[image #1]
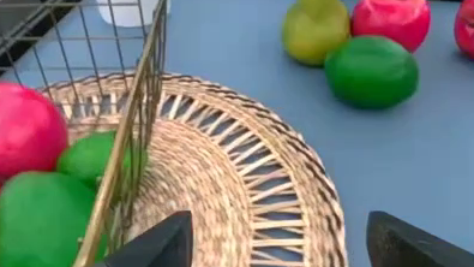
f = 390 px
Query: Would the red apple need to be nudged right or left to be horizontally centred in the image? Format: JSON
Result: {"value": "left"}
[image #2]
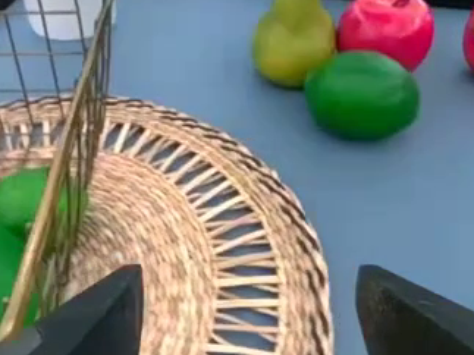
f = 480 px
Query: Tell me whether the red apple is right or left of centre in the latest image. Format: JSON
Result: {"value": "right"}
